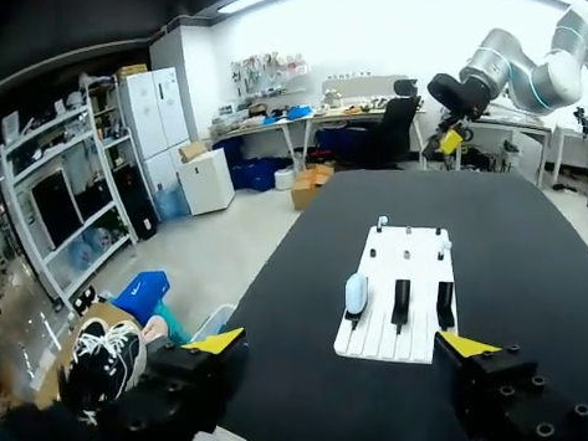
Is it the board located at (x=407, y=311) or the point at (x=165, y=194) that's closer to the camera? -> Pretty sure it's the board located at (x=407, y=311).
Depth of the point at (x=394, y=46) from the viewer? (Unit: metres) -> Roughly 2.4 metres from the viewpoint.
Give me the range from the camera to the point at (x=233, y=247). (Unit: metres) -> 2.1 metres.
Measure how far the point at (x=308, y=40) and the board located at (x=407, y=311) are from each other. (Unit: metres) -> Around 3.4 metres, point to point.
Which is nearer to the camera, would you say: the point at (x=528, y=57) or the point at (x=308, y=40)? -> Closer: the point at (x=528, y=57)
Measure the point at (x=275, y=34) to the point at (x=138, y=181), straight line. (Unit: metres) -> About 2.5 metres, straight-line.
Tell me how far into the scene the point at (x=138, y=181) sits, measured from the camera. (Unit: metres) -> Looks like 2.8 metres.
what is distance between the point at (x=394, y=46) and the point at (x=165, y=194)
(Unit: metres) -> It comes to 3.2 metres.
